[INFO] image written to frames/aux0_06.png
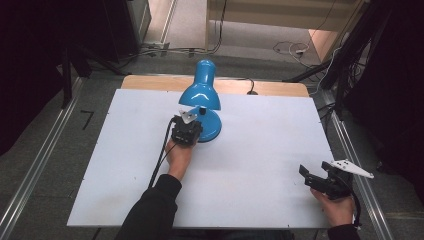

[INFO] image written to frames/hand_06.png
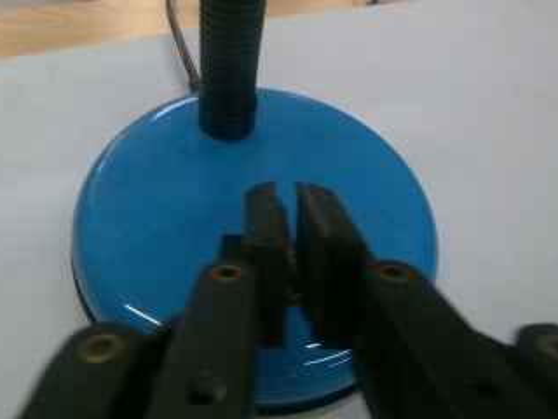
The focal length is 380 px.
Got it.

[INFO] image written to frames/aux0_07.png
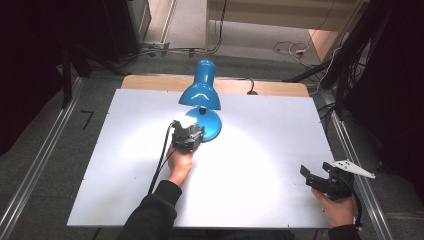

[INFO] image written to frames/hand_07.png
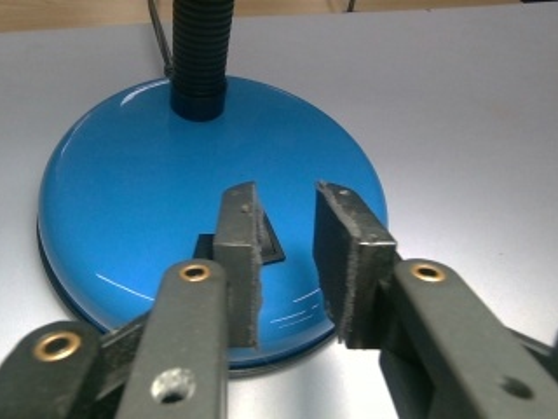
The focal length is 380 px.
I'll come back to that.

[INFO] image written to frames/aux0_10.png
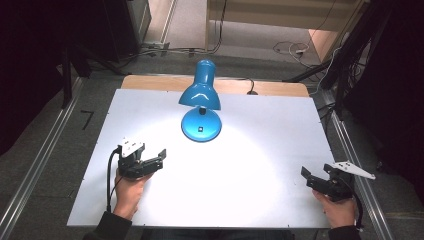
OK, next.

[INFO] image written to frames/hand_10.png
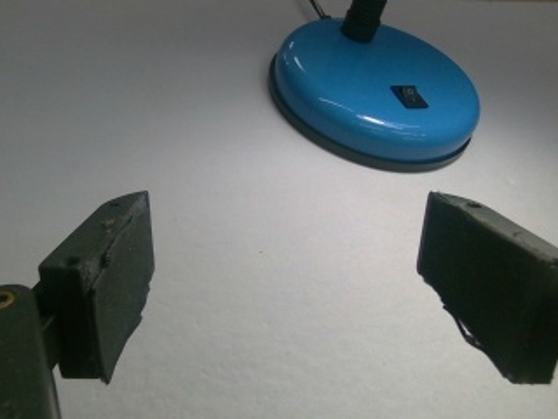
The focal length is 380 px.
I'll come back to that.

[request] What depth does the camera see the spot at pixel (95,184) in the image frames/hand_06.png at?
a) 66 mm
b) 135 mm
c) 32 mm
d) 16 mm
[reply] b
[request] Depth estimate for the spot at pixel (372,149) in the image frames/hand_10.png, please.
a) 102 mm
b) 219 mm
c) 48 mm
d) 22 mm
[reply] b
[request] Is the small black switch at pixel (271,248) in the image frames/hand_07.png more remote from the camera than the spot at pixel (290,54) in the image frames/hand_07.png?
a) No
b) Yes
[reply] a
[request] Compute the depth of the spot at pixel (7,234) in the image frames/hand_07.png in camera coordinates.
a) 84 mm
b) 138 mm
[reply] b
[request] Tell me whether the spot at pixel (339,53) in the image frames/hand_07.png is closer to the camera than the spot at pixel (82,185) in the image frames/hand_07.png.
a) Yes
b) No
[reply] b
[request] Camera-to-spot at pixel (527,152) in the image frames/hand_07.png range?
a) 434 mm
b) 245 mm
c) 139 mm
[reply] b
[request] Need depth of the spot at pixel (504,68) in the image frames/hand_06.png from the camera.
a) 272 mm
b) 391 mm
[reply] a
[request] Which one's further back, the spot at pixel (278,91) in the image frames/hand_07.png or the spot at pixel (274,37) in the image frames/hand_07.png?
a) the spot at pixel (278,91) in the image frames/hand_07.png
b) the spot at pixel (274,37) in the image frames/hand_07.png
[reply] b
